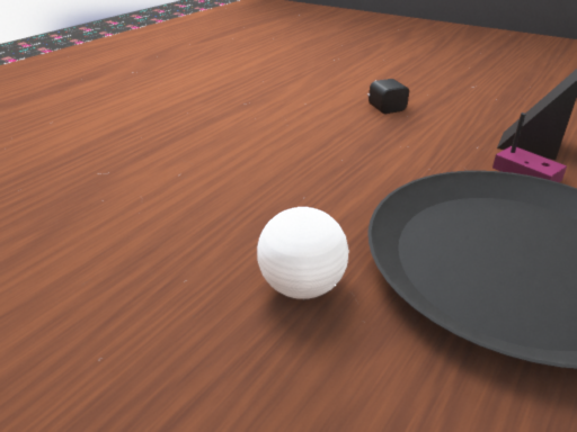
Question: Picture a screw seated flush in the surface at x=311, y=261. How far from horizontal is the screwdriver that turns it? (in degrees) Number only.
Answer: 28

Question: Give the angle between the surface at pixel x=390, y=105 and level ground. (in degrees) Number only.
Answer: 90

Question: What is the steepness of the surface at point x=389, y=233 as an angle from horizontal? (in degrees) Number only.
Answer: 29

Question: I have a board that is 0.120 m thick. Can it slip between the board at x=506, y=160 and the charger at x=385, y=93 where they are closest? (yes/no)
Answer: yes

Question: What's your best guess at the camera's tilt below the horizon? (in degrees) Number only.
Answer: 35

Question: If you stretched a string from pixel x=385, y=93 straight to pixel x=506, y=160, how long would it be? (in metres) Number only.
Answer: 0.201

